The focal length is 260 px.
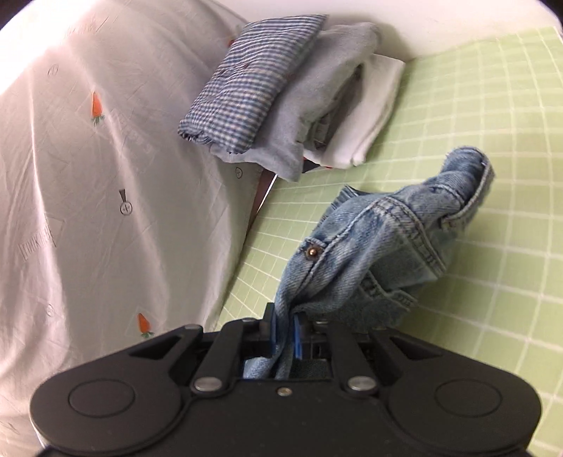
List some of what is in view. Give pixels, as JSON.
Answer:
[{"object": "green grid mat", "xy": [521, 202]}]

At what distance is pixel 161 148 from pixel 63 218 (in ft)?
0.81

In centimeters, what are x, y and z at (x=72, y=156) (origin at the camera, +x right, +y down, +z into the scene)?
(-41.8, -17.1, 36.1)

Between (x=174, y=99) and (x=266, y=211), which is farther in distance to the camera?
(x=266, y=211)

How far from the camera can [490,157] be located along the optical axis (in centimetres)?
22.4

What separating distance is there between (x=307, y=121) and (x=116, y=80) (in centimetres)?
41.3

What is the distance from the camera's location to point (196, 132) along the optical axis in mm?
393

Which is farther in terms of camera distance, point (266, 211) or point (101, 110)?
point (266, 211)

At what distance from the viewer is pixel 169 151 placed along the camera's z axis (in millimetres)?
473

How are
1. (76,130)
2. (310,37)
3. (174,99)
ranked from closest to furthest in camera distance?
(310,37) < (76,130) < (174,99)

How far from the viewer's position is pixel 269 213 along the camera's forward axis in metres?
0.60

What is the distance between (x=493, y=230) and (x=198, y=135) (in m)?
0.47

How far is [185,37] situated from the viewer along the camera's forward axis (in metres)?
0.42

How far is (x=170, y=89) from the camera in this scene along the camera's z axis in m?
0.44

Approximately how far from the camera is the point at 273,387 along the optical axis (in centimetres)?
5.6

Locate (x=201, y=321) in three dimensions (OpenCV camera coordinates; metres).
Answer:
(-0.203, 0.183, 0.582)

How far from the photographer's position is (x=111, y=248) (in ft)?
1.47

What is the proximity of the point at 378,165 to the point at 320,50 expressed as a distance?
0.21 meters
